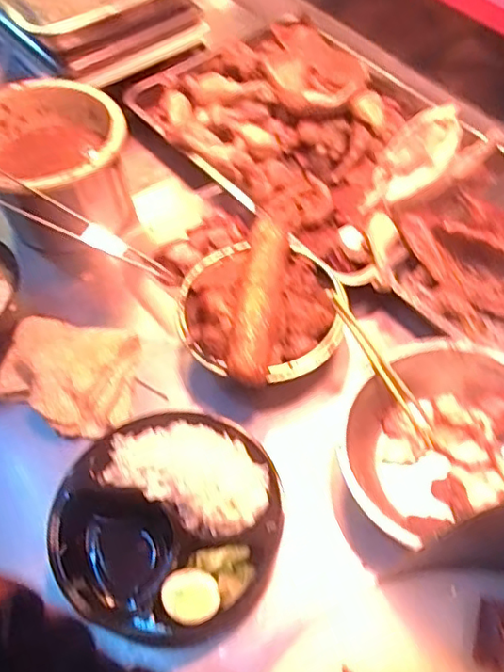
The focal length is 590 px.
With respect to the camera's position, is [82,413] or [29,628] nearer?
[29,628]

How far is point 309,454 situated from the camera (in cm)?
61.6

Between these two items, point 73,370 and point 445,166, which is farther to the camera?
point 445,166

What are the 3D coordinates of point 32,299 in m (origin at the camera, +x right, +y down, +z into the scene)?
(-0.274, -0.043, 0.790)

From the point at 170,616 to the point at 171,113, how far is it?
69.1 centimetres

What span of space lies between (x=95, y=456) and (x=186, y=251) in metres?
0.298

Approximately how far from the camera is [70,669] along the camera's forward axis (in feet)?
0.890

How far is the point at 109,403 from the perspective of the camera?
663 millimetres

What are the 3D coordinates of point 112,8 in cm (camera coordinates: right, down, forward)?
(-18.9, -45.2, 89.1)

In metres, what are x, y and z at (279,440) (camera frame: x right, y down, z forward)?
(0.030, 0.113, 0.629)

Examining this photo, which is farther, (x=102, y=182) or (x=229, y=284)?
(x=102, y=182)

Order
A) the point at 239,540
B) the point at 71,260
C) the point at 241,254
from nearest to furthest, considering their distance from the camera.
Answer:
the point at 239,540 → the point at 241,254 → the point at 71,260

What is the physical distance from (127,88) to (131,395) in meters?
0.515

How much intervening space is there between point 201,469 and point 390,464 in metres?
0.196

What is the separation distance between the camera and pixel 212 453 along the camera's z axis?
23.19 inches

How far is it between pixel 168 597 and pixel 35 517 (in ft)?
0.560

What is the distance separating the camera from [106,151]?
0.756 metres

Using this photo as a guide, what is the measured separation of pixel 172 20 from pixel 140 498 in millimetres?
722

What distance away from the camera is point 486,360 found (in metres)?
0.599

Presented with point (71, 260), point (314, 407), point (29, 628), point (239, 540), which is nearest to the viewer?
point (29, 628)

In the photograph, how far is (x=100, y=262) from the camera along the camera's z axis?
0.809 m

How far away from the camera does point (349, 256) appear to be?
0.721 meters

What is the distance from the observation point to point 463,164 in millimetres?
747
